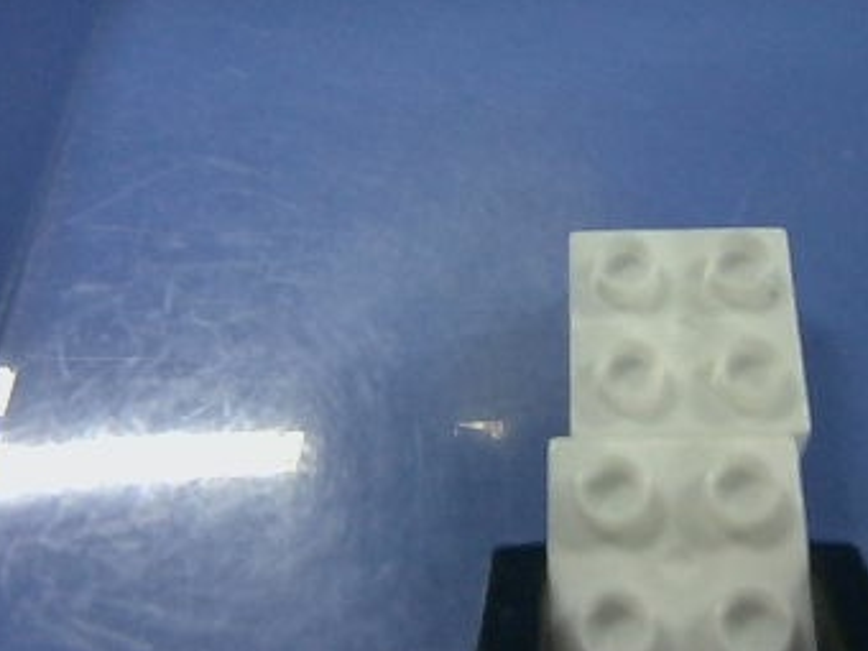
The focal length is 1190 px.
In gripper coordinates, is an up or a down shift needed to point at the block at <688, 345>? up
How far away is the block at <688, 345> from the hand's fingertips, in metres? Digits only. 0.037
